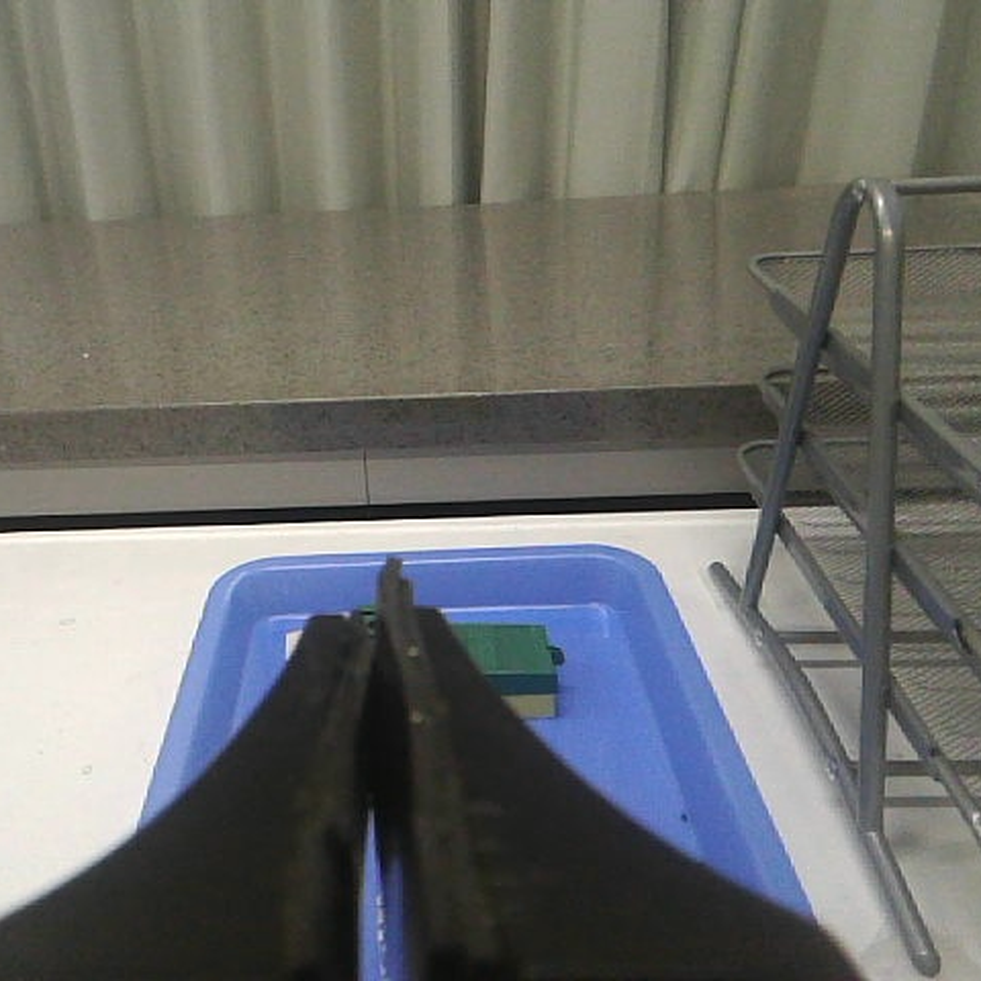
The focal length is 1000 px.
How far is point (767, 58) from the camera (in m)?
1.20
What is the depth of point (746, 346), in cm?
73.7
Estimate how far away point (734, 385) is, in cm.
67.3
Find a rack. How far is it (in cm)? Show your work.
Pixel: (890, 479)
Edges: (867, 180), (867, 853)
Span in pixels = 853 - 180 = 673 px
Actual span ≈ 27.3 cm
Distance = focal length * actual span / span in pixels = 1000 * 27.3 / 673 = 40.6 cm
